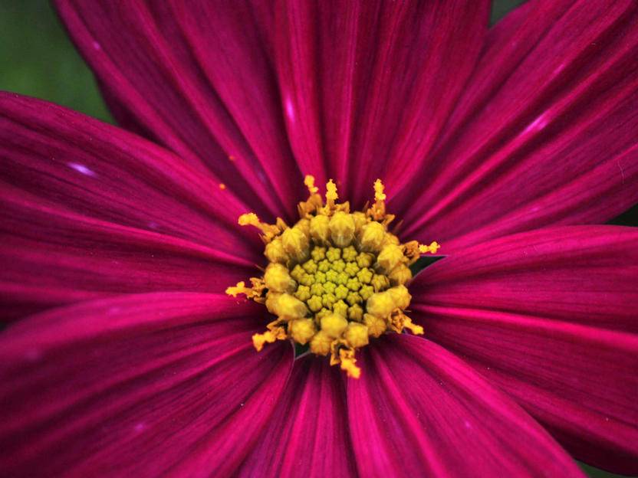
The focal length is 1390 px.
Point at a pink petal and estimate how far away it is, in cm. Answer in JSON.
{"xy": [616, 338], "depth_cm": 10.1}
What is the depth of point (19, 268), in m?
0.097
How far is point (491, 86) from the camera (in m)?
0.107
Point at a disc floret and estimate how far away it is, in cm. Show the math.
Position in the image: (334, 276)
Endpoints: (260, 350), (387, 213)
Size in the image = sqrt((387 - 260)^2 + (350 - 213)^2) = 187 px
True size: about 1.5 cm
Distance from the camera = focal length * true size / size in the image = 1390 * 1.5 / 187 = 11.1 cm
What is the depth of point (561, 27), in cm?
10.4
